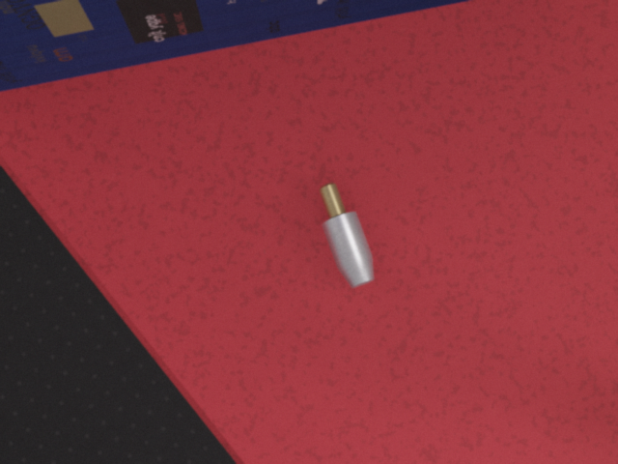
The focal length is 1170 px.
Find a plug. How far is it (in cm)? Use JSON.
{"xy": [346, 239], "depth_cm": 34.7}
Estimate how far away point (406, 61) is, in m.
0.367
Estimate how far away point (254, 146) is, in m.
0.363
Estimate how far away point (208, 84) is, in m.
0.366
